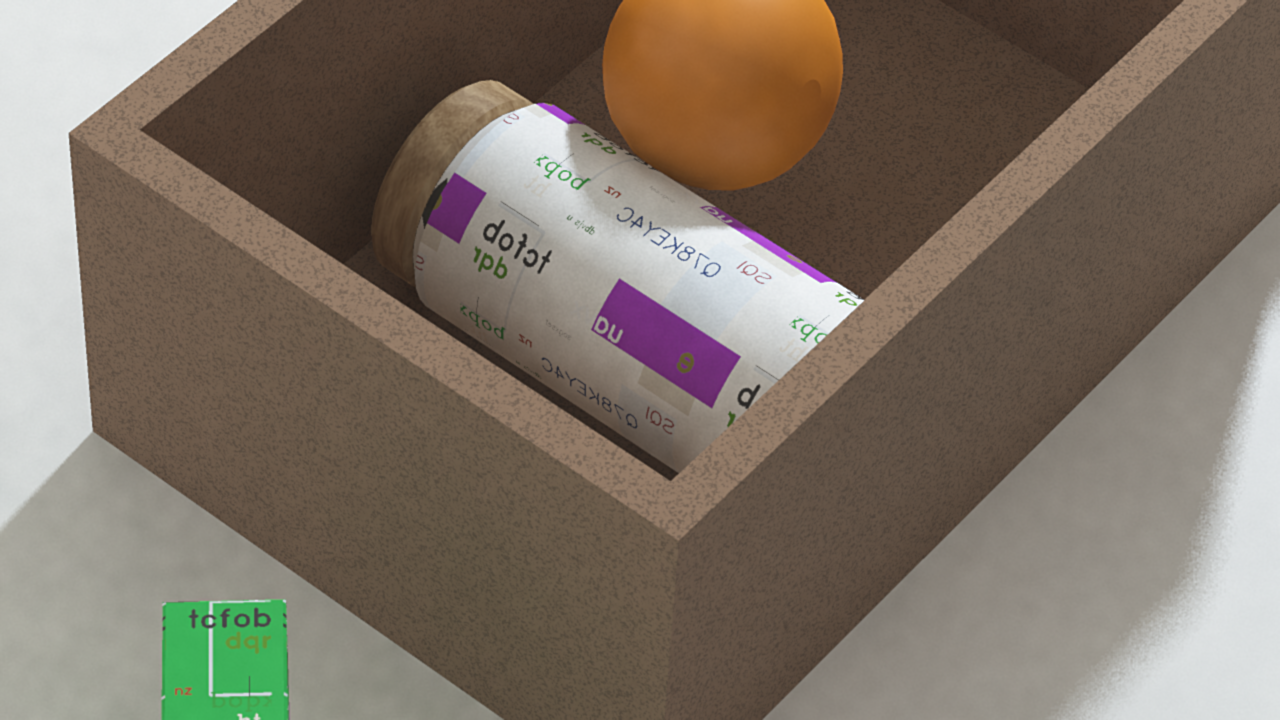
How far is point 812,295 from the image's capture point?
3.862 feet

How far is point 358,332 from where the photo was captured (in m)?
1.10

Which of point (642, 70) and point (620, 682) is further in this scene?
point (642, 70)

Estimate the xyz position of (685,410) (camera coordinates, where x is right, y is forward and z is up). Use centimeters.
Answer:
(1.2, 117.4, -1.3)

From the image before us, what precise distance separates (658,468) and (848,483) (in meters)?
0.10

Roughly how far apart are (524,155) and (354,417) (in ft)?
0.37

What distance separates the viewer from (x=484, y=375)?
108.6 centimetres

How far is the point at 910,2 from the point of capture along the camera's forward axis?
1.34 m

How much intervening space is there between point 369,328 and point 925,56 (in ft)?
0.95

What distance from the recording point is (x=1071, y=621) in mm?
1196

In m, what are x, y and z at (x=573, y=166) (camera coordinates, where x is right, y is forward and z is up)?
(-0.018, 1.202, 0.052)

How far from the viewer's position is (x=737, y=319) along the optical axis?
1.17 m

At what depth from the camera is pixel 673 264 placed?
1181mm

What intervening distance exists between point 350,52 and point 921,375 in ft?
0.61

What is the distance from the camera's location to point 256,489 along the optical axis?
118.1 cm

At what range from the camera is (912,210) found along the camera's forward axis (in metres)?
1.29

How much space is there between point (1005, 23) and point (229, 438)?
0.961ft

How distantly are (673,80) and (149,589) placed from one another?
7.71 inches

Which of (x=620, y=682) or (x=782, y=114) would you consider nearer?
(x=620, y=682)

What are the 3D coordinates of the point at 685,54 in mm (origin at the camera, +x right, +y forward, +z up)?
(12, 1192, 82)

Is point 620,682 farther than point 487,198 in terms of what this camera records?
No
